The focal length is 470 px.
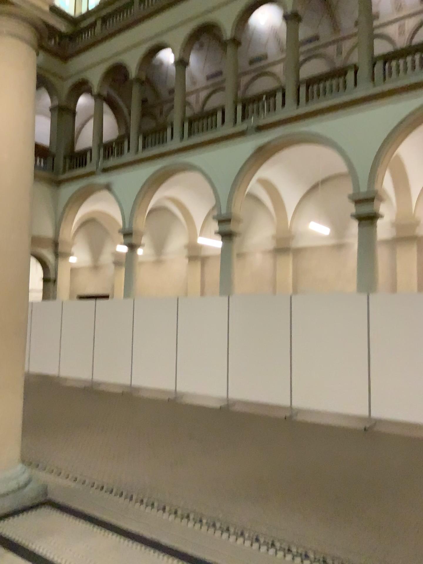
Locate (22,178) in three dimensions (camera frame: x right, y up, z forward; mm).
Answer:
(-1631, 873, 4043)

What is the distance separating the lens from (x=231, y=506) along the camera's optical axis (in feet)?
12.5

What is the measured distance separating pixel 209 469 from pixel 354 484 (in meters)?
1.31

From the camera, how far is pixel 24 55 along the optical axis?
414 centimetres

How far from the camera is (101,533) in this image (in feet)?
11.4

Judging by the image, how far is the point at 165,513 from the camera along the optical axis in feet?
12.2

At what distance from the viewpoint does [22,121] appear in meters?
4.05

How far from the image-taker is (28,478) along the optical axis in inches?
150

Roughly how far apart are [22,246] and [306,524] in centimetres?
318

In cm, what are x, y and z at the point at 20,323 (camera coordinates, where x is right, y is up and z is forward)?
(-162, -37, 396)

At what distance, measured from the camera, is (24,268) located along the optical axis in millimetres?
4008

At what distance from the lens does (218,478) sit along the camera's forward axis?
14.0 ft

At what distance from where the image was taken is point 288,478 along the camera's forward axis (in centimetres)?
424

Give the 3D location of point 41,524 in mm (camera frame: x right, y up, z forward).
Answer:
(-1256, -1797, 3475)
